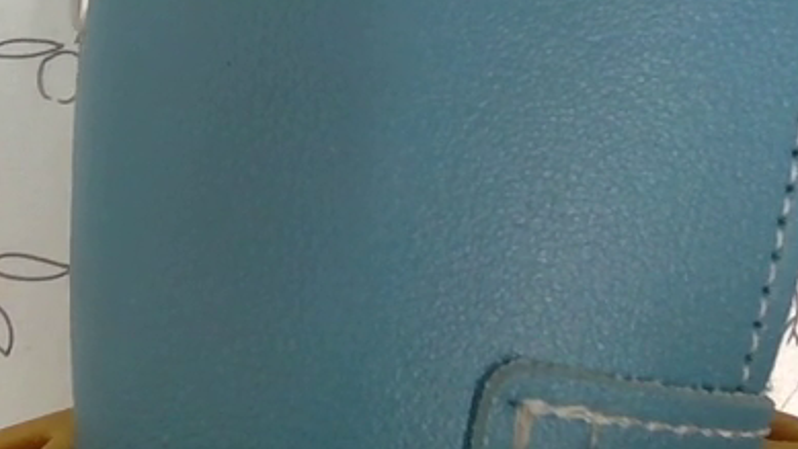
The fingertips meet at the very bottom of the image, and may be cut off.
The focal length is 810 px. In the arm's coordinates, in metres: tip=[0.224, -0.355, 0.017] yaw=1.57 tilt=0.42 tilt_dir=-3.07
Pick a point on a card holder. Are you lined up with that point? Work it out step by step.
Card holder: pixel (423, 206)
Going straight down, the gripper lands at: (389, 442)
Gap right in the image: about 0.004 m
Gap up in the image: about 0.031 m
Image right, in the arm's axes = (cos(yaw), sin(yaw)) = (cos(1.57), sin(1.57)) = (0.001, 1.000)
Image up, in the arm's axes = (-sin(yaw), cos(yaw)) = (-1.000, 0.001)
Move = gap right * image right + gap up * image up = 0.004 * (0.001, 1.000) + 0.031 * (-1.000, 0.001) = (-0.031, 0.004) m
Target = tip + move = (0.224, -0.355) + (-0.031, 0.004) = (0.193, -0.351) m
Length of the move = sqrt((-0.031)^2 + 0.004^2) = 0.031 m
Lined up (within 0.02 m)? 0.031 >= 0.02, so no
